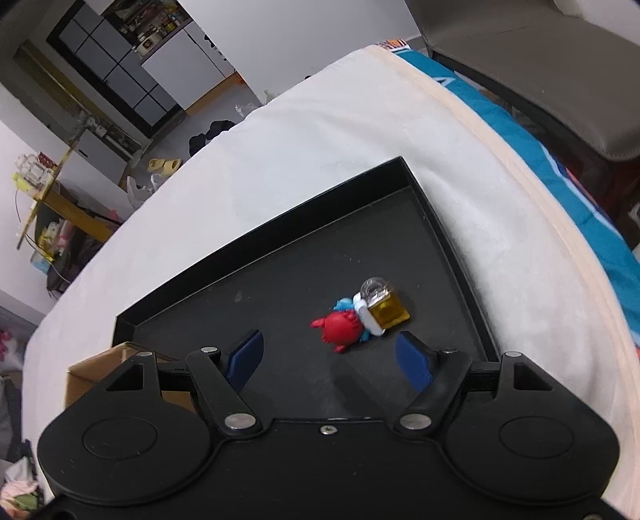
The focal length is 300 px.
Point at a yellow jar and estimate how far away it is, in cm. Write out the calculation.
Location: (388, 311)
Edge pixels: (369, 311), (396, 294)
Size in the image = √((396 − 369)² + (311 − 294)²) = 32 px
Real size ≈ 1.9 cm
Depth = focal length × real size / size in the image = 300 × 1.9 / 32 = 17.8 cm
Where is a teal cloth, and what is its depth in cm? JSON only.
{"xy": [527, 152], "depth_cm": 19.3}
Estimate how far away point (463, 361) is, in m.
0.082
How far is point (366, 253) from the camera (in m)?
0.225
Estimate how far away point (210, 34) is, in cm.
90.6
